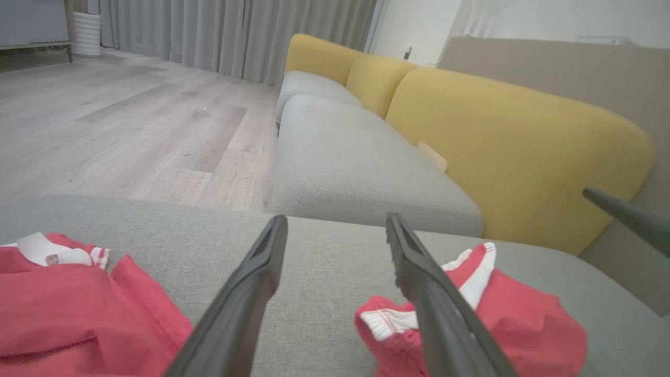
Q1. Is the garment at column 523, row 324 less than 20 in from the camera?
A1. Yes.

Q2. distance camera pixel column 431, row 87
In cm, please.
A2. 118.0

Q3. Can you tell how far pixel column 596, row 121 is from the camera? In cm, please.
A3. 56.6

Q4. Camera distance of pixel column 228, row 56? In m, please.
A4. 3.119

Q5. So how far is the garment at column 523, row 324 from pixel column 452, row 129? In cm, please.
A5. 87.9

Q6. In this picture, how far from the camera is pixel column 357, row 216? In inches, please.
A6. 23.4

